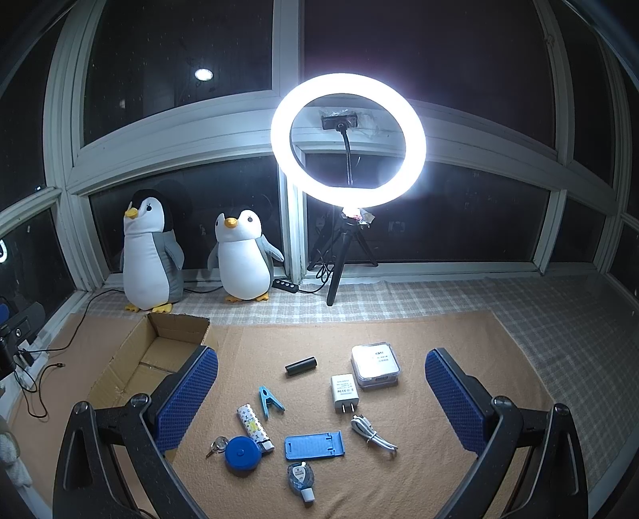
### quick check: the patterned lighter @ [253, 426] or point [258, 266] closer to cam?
the patterned lighter @ [253, 426]

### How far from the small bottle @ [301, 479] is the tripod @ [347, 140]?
52.6 centimeters

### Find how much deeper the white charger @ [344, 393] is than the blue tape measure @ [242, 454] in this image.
8.5 centimeters

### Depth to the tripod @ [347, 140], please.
39.7 centimeters

